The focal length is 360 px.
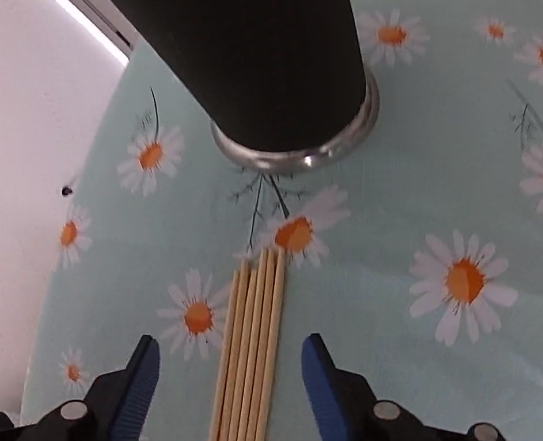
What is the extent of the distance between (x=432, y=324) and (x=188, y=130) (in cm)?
21.1

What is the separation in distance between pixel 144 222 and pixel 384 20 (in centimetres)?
24.5

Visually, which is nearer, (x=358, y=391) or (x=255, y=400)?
(x=358, y=391)

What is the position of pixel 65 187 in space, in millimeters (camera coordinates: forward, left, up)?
(1367, 898, 166)

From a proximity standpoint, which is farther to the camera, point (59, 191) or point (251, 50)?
point (59, 191)

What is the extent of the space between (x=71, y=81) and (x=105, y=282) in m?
1.473

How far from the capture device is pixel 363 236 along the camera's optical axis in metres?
0.192

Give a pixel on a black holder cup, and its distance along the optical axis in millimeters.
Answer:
(254, 20), 122 millimeters

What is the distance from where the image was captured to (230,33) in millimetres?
127

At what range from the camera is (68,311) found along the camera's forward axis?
0.779 feet

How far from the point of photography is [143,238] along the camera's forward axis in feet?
0.777

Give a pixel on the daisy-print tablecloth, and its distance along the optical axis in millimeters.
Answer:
[404,365], 162 millimeters

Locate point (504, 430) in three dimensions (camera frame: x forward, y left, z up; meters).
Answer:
(0.131, -0.127, -0.103)

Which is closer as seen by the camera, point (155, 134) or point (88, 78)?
point (155, 134)

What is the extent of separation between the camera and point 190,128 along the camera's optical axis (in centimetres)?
25.8

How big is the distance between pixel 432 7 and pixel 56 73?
150.3 cm

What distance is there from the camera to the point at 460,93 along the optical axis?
0.663 ft

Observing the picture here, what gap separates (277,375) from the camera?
179 millimetres

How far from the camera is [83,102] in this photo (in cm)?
139.0
